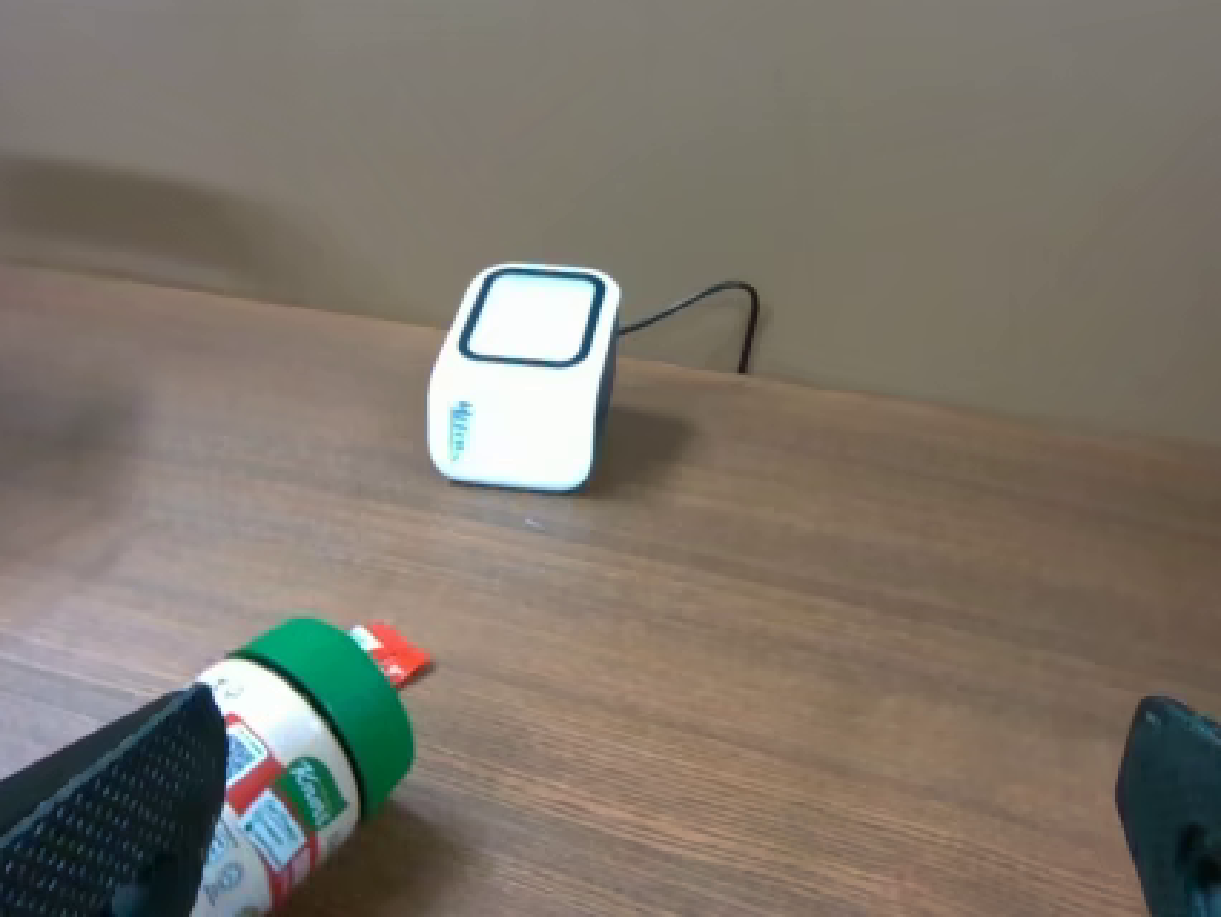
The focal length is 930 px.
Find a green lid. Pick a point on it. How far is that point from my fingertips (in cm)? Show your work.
Where the fingertips would meet: pixel (671, 739), depth: about 9.5 cm
Green lid: pixel (302, 649), depth: about 26.3 cm
Forward = object depth - fingertip depth = 26.3 - 9.5 = 16.8 cm
Right of the fingertips: about -10.5 cm
Down from the fingertips: about 3.6 cm
Straight-line distance = sqrt(forward^2 + right^2 + down^2) = sqrt(16.8^2 + (-10.5)^2 + 3.6^2) = 20.1 cm
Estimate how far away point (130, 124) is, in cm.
69.9
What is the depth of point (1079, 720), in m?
0.361
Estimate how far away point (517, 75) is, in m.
0.607
